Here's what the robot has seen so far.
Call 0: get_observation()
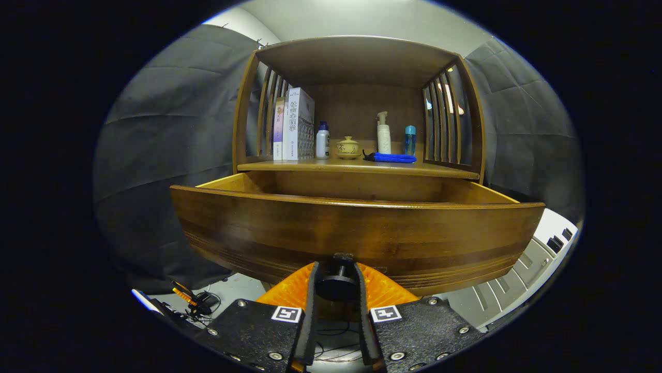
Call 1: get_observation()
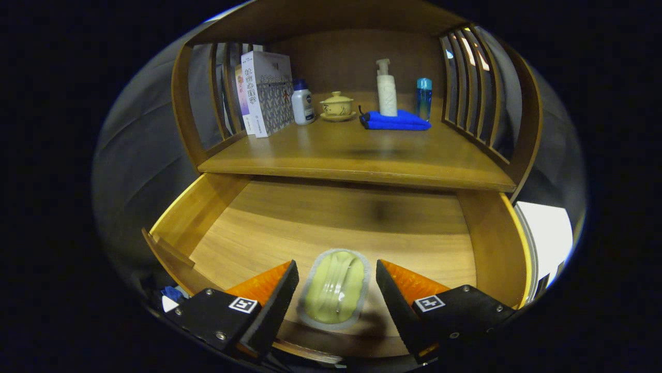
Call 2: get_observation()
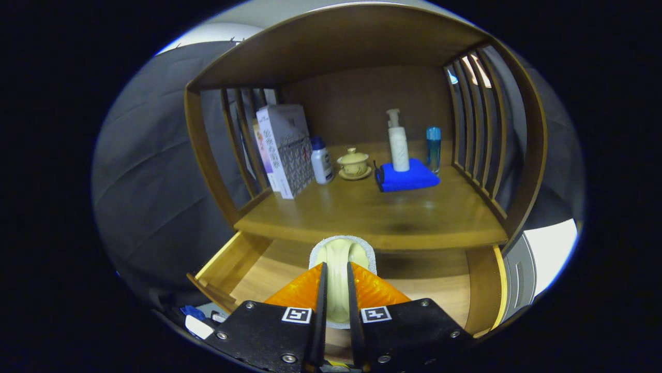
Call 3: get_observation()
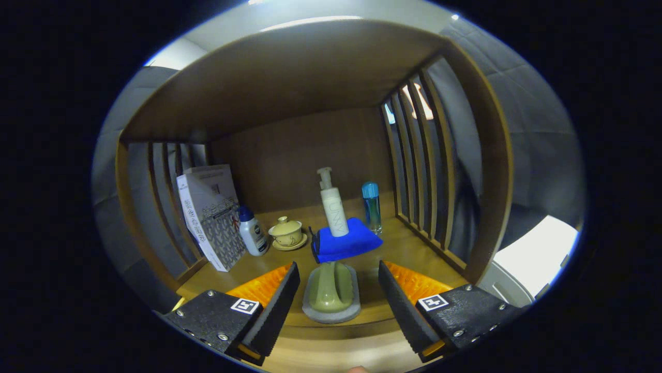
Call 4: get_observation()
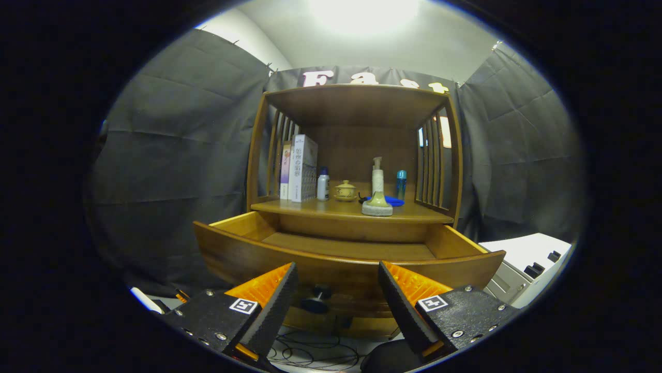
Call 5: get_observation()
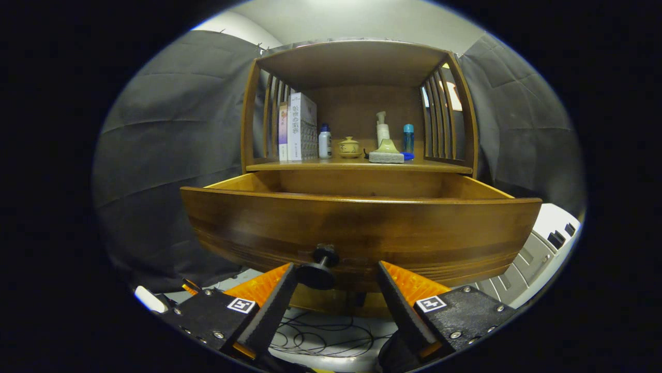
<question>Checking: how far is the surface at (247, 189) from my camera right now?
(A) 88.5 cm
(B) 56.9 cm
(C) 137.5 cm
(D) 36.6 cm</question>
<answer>(D) 36.6 cm</answer>
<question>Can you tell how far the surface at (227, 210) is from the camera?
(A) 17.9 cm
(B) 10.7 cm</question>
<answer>(A) 17.9 cm</answer>
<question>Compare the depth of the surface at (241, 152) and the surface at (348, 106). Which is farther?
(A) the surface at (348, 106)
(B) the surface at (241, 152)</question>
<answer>(A) the surface at (348, 106)</answer>
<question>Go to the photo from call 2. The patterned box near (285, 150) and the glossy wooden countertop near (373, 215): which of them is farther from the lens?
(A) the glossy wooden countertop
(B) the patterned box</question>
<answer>(B) the patterned box</answer>
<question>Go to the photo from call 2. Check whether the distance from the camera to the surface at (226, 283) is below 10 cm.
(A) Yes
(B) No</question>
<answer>(B) No</answer>
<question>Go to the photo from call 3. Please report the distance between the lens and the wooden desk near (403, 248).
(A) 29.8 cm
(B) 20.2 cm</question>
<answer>(A) 29.8 cm</answer>
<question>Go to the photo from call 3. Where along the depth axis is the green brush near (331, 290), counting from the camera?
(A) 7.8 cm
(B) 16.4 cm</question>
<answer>(B) 16.4 cm</answer>
